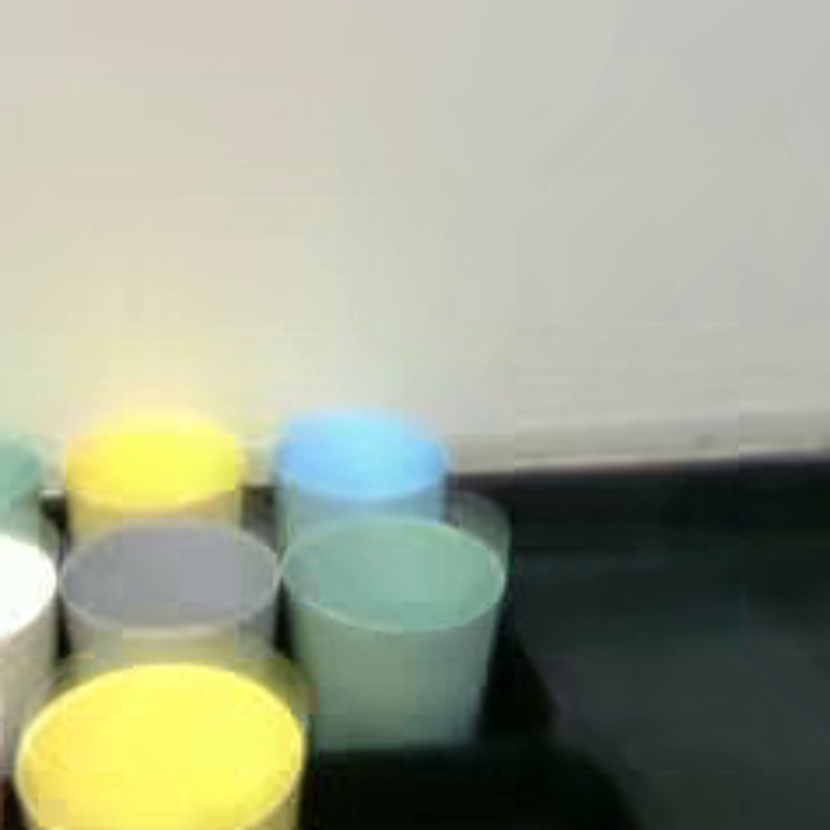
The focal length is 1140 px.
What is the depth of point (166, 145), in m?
0.497
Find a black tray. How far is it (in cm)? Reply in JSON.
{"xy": [450, 828], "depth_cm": 36.5}
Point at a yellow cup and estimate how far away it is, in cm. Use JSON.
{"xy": [162, 751], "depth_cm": 32.6}
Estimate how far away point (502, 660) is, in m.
0.423
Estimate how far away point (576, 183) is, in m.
0.523
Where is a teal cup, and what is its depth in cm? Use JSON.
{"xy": [397, 579], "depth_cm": 41.7}
